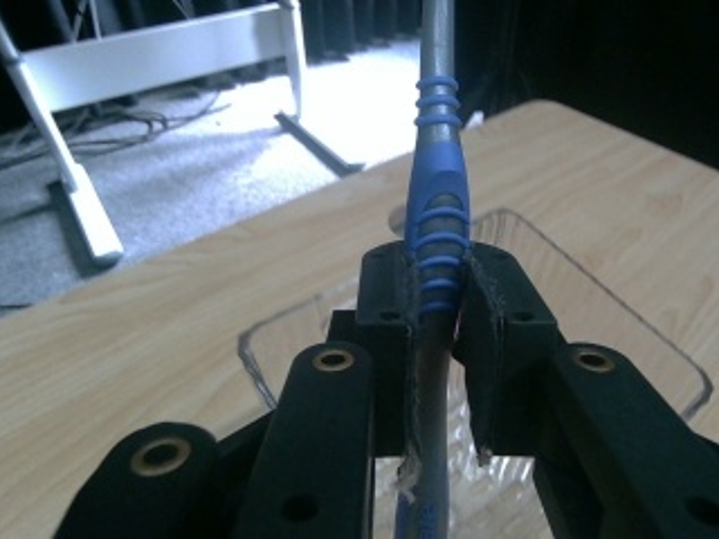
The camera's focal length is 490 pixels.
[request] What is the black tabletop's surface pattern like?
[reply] The tabletop isn't black; it is light brown with a wood-grain pattern.
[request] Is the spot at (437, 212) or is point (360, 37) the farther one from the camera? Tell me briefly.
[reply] Point (360, 37), by depth.
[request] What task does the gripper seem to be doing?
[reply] Moving a long blue and grey object over a clear container
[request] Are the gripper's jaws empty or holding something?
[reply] The jaws are holding something.
